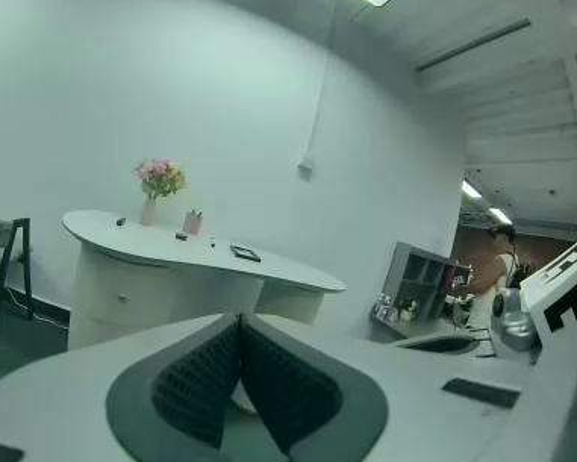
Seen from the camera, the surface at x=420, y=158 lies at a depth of 1.95m.
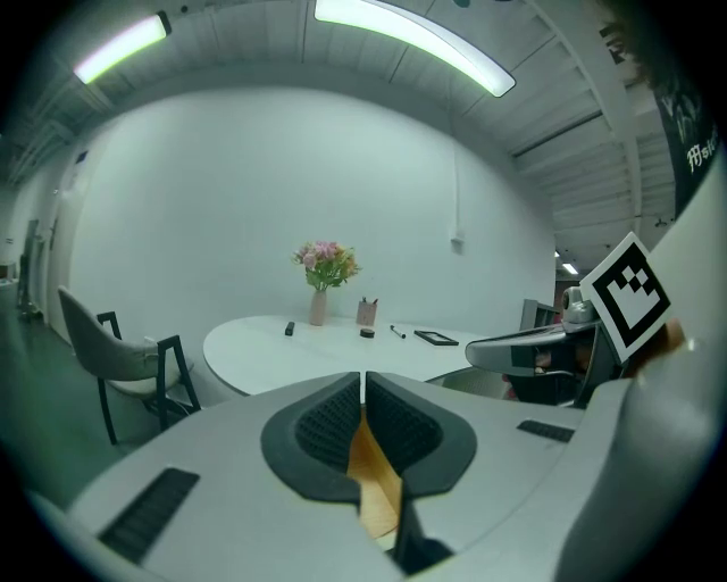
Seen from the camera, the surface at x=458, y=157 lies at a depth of 1.06m.
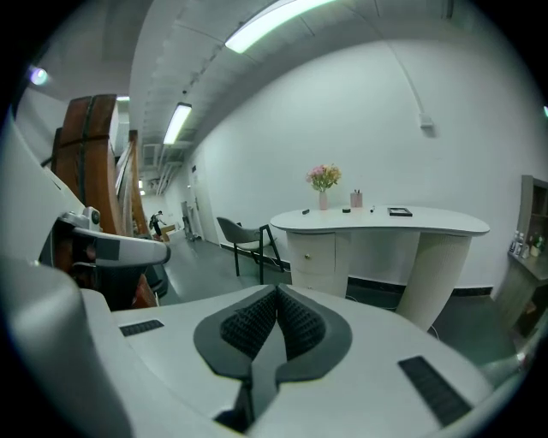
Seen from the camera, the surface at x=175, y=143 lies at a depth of 2.22m.
